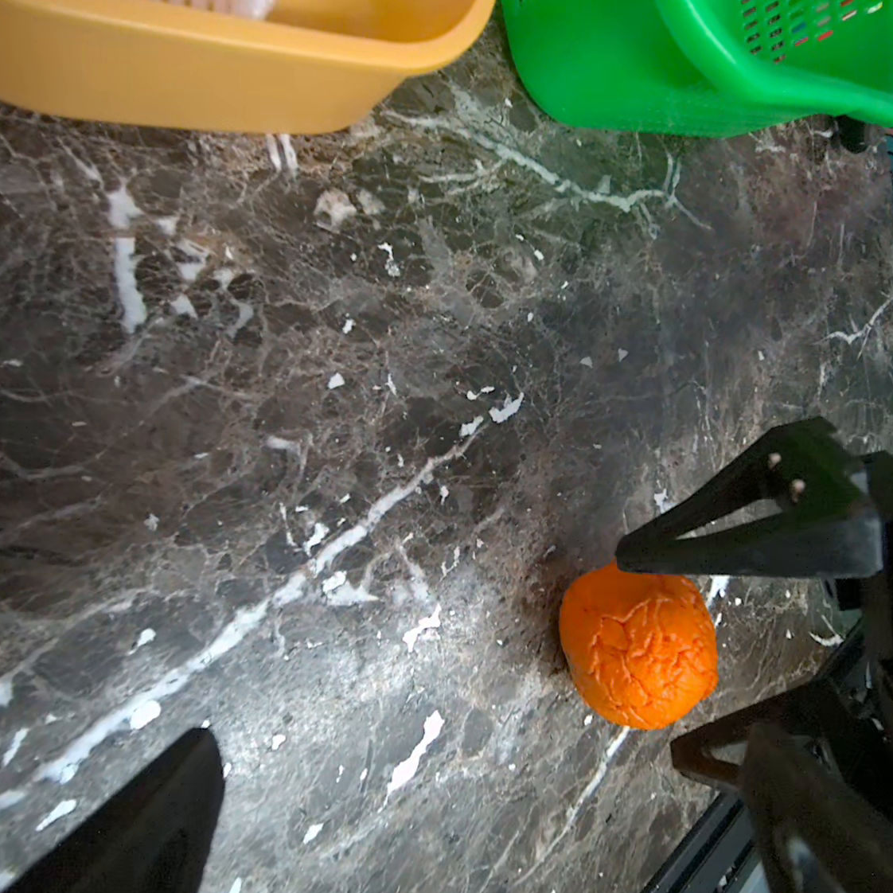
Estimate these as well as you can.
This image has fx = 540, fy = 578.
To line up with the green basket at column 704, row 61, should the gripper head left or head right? Right
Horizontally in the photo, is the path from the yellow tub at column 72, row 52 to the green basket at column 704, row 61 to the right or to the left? Right
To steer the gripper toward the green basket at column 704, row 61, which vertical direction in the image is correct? Up
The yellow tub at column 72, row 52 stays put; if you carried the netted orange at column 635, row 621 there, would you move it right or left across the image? Left
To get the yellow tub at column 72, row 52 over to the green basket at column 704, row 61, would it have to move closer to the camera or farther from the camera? Farther
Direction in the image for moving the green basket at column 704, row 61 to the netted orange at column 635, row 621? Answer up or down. Down
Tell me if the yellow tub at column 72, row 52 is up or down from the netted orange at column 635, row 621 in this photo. Up
